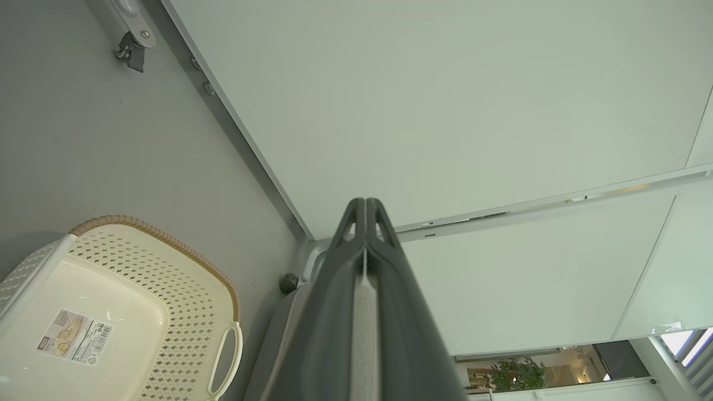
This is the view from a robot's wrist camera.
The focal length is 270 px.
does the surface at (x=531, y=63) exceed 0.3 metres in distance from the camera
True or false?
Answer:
True
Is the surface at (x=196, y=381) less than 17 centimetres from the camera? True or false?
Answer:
False
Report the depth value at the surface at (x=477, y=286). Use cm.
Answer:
105.2
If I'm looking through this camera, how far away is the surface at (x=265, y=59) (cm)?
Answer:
62.1
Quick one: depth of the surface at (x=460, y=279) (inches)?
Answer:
40.9
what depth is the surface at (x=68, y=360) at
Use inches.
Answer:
13.7
